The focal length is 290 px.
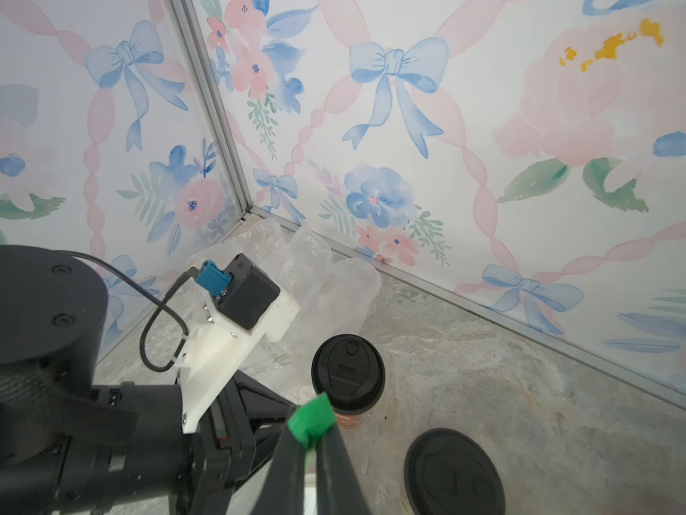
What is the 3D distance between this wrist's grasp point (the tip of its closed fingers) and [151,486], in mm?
128

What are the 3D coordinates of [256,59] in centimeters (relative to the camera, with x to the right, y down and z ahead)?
(-16.7, -35.0, 53.2)

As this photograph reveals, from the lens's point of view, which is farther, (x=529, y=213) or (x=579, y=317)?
(x=579, y=317)

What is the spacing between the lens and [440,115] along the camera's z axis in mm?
438

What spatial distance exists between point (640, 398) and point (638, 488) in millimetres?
130

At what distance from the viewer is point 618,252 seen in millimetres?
439

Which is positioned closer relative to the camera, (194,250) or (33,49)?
(33,49)

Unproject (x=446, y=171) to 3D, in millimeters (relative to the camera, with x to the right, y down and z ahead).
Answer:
(164, -131, 487)

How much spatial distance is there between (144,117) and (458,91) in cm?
54.4

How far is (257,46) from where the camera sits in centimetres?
51.4

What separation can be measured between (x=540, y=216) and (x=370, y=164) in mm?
281

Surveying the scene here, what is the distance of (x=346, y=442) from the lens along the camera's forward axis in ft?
0.25

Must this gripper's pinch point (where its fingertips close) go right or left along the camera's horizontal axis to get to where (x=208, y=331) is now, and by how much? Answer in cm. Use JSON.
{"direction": "left", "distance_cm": 7.0}

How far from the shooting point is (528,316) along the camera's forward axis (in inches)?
22.89

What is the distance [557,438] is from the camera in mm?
470

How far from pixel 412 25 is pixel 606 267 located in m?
0.42

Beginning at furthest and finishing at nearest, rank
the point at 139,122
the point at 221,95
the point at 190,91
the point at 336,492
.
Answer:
the point at 221,95 > the point at 190,91 > the point at 139,122 > the point at 336,492

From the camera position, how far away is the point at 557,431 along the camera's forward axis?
476 millimetres

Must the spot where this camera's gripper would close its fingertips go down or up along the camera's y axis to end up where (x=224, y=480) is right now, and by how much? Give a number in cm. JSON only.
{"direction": "down", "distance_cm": 6.3}

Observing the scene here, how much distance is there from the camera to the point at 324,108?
20.63 inches

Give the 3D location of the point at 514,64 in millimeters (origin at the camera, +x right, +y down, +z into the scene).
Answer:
(202, -214, 365)

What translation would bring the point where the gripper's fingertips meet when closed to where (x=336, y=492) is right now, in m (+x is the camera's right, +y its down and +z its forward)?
(0.007, -0.003, -0.033)

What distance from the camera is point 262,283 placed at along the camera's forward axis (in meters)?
0.16

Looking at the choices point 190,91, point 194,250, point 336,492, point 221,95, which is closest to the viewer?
point 336,492

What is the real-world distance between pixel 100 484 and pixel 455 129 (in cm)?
50.3

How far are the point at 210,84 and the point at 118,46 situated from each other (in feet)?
0.60

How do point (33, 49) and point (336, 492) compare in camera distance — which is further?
point (33, 49)
